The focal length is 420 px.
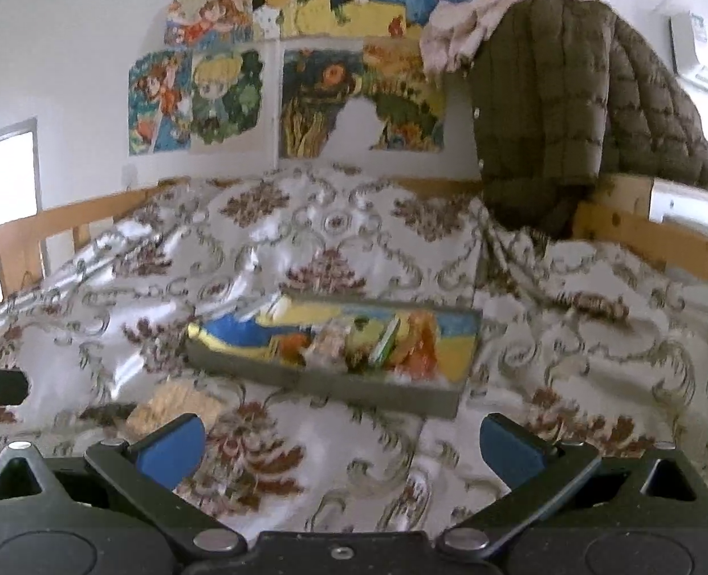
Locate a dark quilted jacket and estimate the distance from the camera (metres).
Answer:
(566, 110), 0.764 metres

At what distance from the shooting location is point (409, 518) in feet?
0.901

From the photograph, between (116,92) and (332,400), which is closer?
(332,400)

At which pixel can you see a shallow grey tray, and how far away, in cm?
[338,386], 45.5 cm

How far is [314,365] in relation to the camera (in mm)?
473

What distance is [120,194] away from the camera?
1006mm

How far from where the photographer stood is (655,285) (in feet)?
1.656

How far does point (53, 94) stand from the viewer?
49.34 inches

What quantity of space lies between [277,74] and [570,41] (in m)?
0.904

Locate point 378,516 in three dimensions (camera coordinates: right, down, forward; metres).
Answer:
(0.020, 0.180, 0.303)

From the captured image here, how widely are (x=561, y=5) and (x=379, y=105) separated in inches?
26.13

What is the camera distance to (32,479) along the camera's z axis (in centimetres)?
5.9

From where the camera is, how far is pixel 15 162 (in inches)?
52.15

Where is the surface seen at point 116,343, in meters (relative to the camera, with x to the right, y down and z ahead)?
(-0.319, 0.072, 0.505)

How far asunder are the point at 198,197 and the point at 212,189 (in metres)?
0.062

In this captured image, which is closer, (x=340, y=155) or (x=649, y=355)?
(x=649, y=355)

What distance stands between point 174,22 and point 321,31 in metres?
0.528

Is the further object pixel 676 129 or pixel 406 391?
pixel 676 129

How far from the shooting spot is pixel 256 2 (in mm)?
1182
